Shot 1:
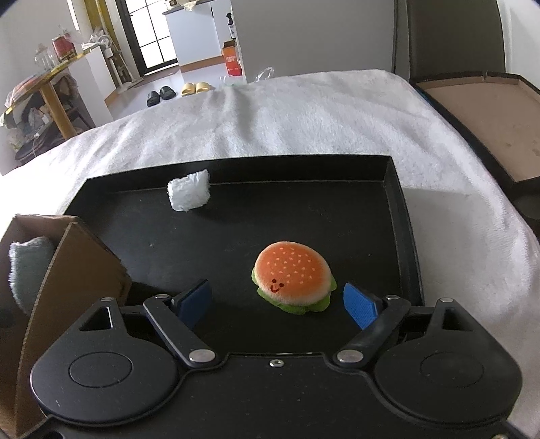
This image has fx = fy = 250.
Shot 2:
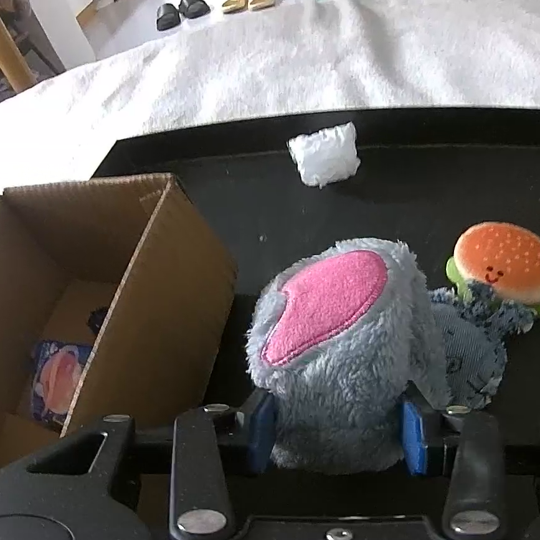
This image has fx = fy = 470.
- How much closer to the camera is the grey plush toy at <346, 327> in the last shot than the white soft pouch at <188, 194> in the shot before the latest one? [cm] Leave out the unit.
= 11.3
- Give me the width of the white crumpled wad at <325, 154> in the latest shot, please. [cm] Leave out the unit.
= 4.0
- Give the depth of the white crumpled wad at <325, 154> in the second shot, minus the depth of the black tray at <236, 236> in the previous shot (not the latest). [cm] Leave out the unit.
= 6.4
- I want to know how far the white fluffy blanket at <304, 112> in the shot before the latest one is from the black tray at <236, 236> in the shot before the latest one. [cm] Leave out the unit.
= 24.9
